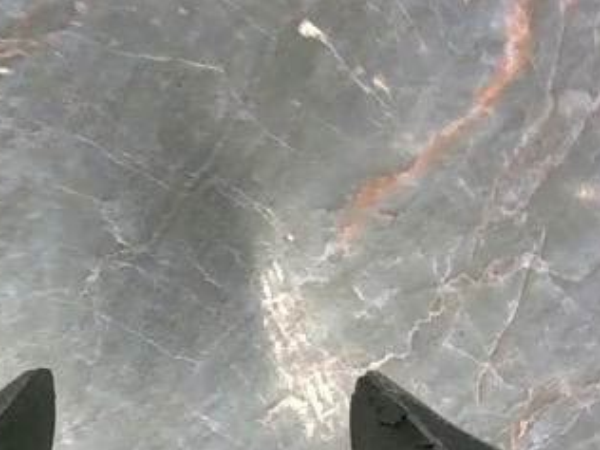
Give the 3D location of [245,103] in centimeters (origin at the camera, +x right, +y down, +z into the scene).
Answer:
(-1.6, -3.4, 21.3)

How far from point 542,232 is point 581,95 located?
41mm

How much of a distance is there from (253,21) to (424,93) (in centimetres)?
5.3

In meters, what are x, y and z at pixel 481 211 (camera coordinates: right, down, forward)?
(0.053, -0.003, 0.229)

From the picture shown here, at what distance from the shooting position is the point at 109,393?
21.1 centimetres

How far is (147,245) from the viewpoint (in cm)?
21.0

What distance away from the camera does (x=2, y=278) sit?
0.663 feet

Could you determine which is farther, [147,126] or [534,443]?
[534,443]

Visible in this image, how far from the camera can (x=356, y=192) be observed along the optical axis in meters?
0.221

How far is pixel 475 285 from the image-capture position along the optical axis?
0.758 ft

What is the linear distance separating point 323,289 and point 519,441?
0.267 ft

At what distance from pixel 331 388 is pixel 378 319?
2.5cm

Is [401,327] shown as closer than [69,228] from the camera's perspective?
No

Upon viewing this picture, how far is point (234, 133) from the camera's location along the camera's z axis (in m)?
0.213

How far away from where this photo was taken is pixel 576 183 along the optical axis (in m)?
0.234

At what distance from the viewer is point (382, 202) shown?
223mm

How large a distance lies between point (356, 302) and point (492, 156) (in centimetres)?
5.8

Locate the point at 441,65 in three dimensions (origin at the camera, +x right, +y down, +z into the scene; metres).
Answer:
(0.039, -0.045, 0.223)

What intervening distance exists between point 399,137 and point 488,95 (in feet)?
0.094

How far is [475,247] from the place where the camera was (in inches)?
9.05
